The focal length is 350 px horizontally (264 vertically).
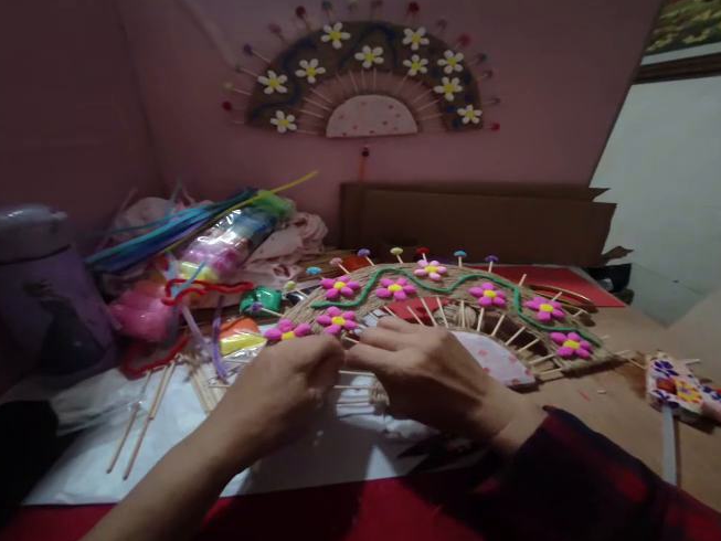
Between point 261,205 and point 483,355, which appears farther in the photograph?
point 261,205

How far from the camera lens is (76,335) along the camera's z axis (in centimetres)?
34.0

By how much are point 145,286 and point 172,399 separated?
0.521 ft

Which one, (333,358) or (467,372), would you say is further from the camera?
(333,358)

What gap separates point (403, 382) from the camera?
24.9 centimetres

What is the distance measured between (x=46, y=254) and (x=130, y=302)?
0.124 meters

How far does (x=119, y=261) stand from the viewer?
0.372m

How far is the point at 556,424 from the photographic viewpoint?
0.243 meters

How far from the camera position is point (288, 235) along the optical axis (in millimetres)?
537

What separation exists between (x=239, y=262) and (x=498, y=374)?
36.5 centimetres

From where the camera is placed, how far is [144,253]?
1.305 feet

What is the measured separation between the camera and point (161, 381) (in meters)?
0.372

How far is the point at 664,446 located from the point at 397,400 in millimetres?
243

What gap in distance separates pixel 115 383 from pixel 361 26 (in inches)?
25.08

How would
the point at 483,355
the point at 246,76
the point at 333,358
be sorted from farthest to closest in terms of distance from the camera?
the point at 246,76
the point at 483,355
the point at 333,358

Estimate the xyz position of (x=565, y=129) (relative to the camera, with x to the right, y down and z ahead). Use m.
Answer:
(0.358, -0.326, 0.555)

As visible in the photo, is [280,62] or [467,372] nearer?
[467,372]

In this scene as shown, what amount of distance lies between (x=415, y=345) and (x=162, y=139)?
554mm

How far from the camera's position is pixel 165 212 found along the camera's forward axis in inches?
18.27

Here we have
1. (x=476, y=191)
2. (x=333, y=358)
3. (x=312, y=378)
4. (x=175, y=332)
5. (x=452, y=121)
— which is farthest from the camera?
(x=476, y=191)

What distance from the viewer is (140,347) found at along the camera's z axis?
41.0 centimetres

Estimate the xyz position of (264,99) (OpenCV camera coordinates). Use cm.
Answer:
(-14.1, -33.8, 47.5)

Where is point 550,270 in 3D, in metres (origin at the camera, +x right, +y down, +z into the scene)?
(0.356, -0.002, 0.642)
